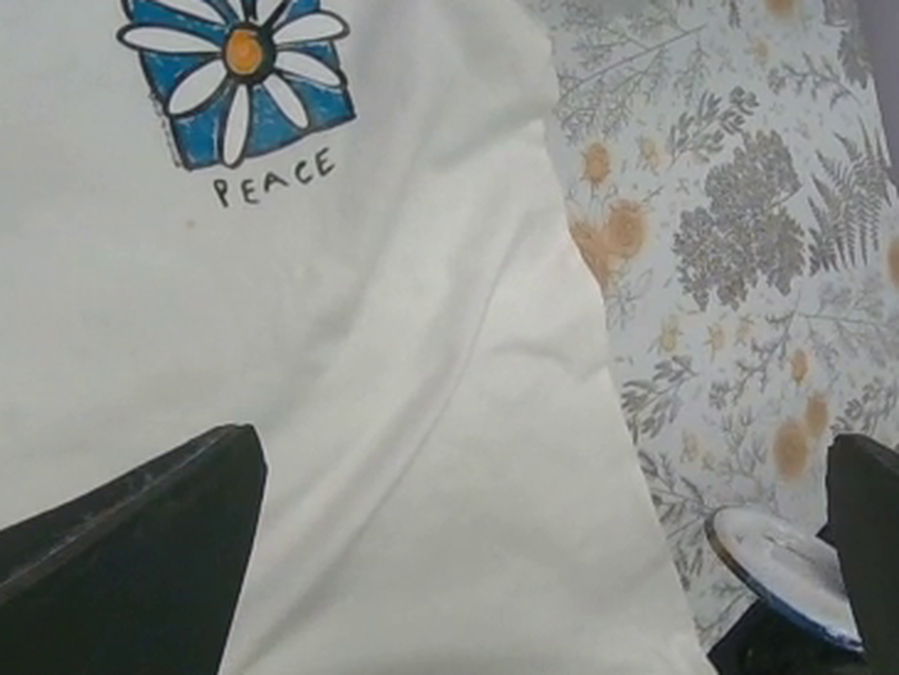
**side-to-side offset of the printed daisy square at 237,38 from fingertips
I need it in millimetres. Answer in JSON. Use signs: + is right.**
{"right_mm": -115}

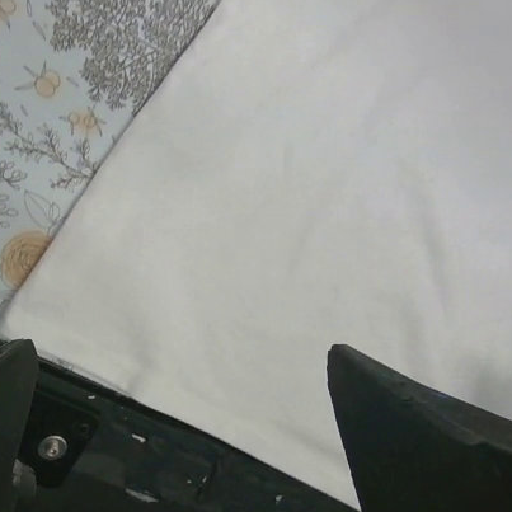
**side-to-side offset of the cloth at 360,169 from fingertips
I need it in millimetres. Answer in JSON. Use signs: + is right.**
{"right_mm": 124}

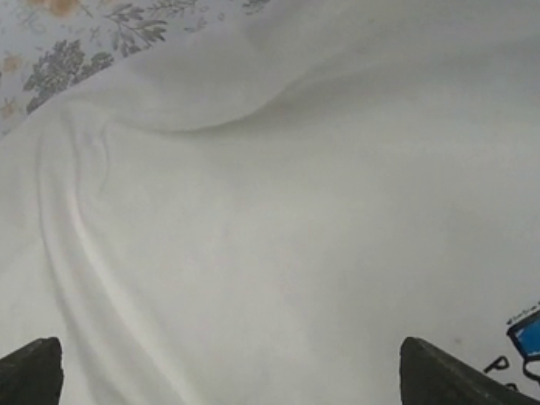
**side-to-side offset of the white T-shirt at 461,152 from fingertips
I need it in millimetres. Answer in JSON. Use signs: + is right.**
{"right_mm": 104}

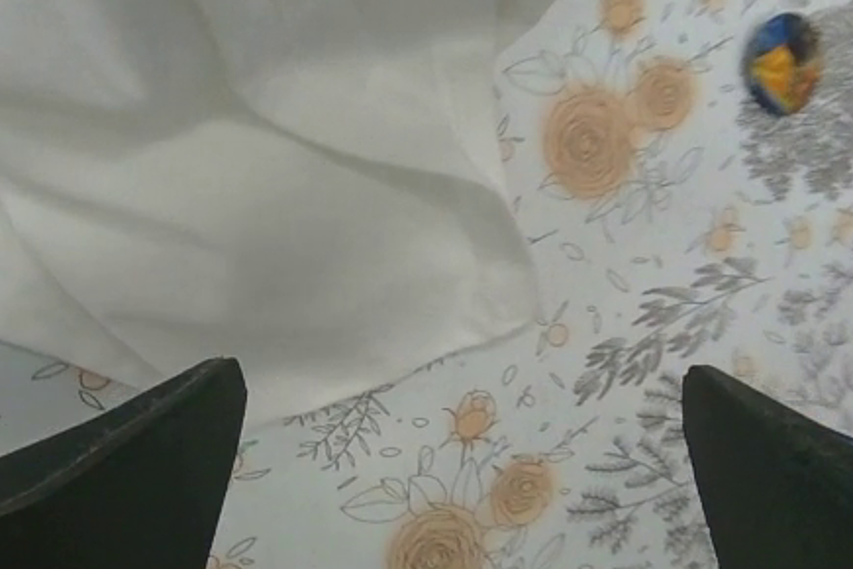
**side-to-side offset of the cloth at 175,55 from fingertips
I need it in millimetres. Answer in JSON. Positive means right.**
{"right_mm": -92}

